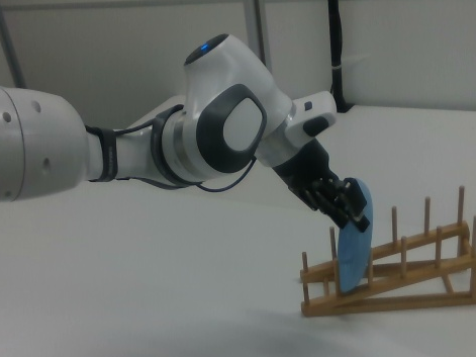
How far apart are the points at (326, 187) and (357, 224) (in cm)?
8.5
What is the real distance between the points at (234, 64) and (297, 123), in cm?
11.3
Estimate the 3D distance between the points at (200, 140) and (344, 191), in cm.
23.0
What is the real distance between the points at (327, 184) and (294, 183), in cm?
4.7
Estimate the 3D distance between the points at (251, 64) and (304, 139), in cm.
12.1
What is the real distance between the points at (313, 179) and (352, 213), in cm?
8.2
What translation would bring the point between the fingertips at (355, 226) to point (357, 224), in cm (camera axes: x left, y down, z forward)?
0.3, -0.3, -3.5
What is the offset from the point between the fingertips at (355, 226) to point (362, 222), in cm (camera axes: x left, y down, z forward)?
-0.4, -0.4, -4.0
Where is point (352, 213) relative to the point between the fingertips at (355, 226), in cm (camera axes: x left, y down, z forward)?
1.5, -1.7, -6.3
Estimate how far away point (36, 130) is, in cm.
56.6
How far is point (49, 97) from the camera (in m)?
0.594
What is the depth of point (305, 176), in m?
0.848
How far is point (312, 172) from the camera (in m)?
0.847
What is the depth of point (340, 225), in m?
0.959
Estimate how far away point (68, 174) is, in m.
0.602
